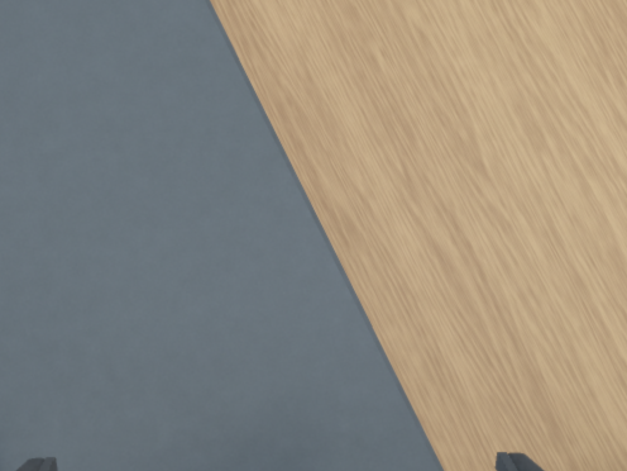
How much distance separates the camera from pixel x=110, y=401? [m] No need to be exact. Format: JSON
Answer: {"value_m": 0.23}
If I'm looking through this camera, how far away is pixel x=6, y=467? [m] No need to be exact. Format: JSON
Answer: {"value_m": 0.23}
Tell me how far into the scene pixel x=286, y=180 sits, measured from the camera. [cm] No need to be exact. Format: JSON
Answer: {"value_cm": 24}
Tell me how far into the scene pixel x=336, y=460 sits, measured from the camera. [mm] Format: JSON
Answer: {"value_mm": 231}
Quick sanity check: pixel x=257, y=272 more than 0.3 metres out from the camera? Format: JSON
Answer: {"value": false}
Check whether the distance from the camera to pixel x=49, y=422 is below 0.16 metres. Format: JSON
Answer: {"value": false}
